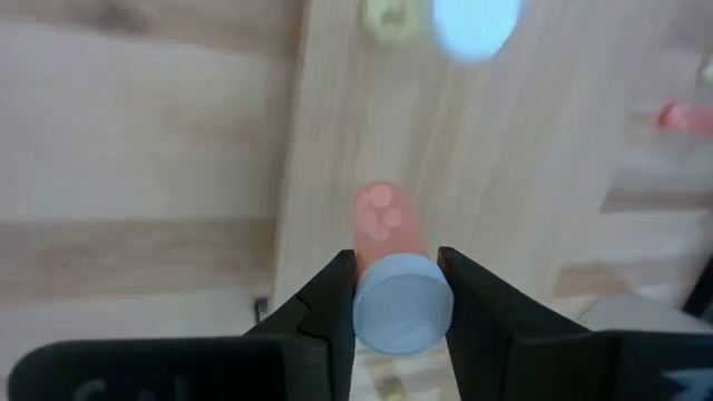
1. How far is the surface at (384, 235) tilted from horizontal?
85 degrees
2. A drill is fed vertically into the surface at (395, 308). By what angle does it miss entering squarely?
17 degrees
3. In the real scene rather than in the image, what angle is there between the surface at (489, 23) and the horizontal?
2 degrees
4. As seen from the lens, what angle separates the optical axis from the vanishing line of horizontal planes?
60 degrees
